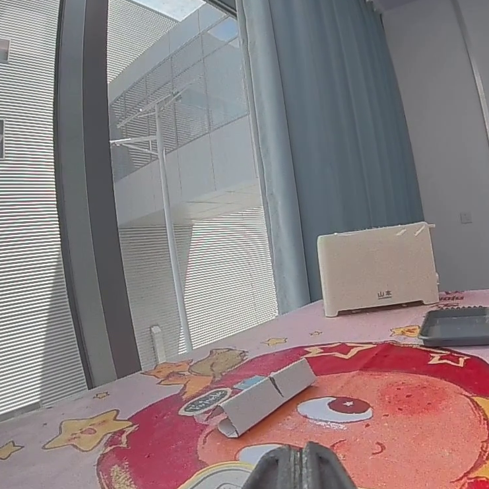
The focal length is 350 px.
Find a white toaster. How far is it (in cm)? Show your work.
Position in the image: (382, 266)
Edge pixels: (320, 276), (434, 261)
Size in pixels = √((434 - 320)² + (276 - 261)²) = 115 px
Physical size ≈ 22.2 cm
Distance = focal length × physical size / size in pixels = 350 × 22.2 / 115 = 67.6 cm
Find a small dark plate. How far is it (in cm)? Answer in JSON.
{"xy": [448, 326], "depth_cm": 44.7}
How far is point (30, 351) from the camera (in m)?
0.65
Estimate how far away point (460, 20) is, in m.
2.17
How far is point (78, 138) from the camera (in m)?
0.65
